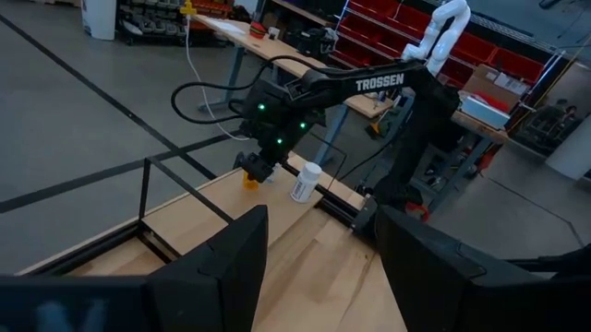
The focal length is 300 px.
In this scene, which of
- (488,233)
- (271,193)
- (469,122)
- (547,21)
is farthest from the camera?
(547,21)

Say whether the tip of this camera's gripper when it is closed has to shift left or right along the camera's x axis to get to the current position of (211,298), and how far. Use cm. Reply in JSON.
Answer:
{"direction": "left", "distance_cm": 2.6}

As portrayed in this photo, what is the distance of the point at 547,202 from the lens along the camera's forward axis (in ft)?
14.431

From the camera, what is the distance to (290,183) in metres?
0.790

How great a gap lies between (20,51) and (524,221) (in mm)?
5396

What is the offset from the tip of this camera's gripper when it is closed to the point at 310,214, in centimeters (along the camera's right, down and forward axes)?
(2.5, 10.2, 68.3)

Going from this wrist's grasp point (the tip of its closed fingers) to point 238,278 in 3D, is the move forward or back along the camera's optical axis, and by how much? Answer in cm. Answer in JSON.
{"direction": "back", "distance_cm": 3.8}

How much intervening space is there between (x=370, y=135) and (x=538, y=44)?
2715mm

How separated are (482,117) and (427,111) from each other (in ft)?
6.158

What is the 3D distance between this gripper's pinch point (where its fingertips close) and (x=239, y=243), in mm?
43

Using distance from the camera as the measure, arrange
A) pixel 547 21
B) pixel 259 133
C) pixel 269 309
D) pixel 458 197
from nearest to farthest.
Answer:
1. pixel 269 309
2. pixel 259 133
3. pixel 458 197
4. pixel 547 21

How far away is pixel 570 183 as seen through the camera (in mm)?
5187

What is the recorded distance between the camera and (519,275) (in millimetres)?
61

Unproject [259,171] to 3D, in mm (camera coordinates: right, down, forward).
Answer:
(-72, 5, 564)

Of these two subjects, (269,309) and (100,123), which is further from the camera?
(100,123)

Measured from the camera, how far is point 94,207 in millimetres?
1564

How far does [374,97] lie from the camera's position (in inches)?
98.76

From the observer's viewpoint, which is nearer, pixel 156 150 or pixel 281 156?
pixel 281 156

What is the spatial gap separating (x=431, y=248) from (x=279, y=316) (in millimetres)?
516

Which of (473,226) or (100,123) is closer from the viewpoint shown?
(100,123)

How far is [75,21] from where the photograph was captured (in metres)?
3.564

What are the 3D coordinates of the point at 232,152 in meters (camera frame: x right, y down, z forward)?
(-0.551, -0.136, 2.532)

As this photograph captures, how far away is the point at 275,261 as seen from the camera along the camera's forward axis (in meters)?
0.620

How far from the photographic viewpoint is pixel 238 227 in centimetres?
8.4

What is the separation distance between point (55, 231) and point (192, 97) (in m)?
1.997

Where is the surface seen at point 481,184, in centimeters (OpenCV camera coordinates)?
(246.0, 21.7, 396.1)

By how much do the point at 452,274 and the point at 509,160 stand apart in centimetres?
648.2
